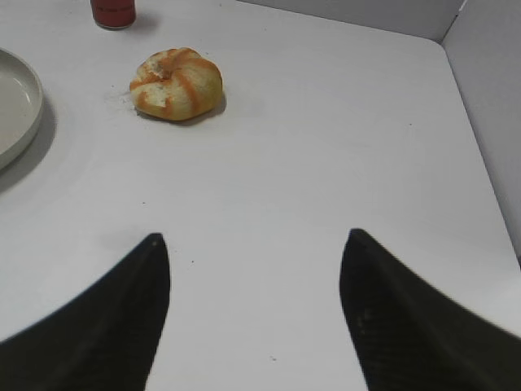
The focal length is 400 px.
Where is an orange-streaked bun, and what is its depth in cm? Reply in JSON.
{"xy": [176, 84], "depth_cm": 42.2}
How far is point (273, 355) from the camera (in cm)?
30.0
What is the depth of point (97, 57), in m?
0.51
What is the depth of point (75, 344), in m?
0.06
